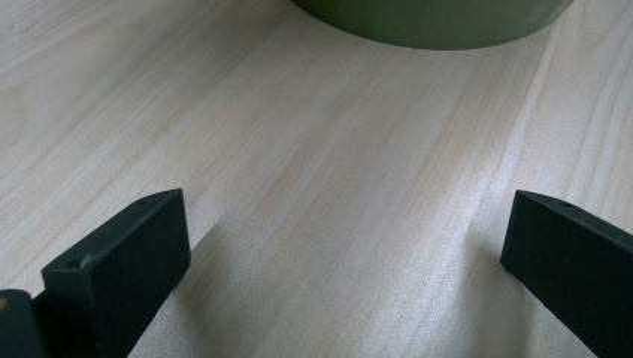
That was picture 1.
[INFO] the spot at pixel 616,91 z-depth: 13 centimeters
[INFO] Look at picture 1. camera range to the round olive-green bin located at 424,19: 12 centimeters
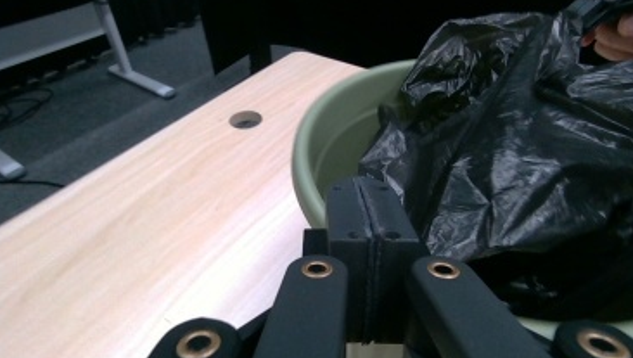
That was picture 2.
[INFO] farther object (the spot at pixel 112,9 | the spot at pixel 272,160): the spot at pixel 112,9
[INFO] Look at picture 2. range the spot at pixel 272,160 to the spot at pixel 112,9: 223 centimeters
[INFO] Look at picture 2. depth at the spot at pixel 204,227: 42 centimeters
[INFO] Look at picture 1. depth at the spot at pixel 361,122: 12 centimeters
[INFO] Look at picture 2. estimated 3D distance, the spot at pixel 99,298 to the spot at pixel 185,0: 262 centimeters
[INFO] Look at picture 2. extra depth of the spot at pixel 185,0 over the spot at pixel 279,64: 181 centimeters
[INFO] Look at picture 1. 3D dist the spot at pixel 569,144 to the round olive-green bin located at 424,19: 7 centimeters
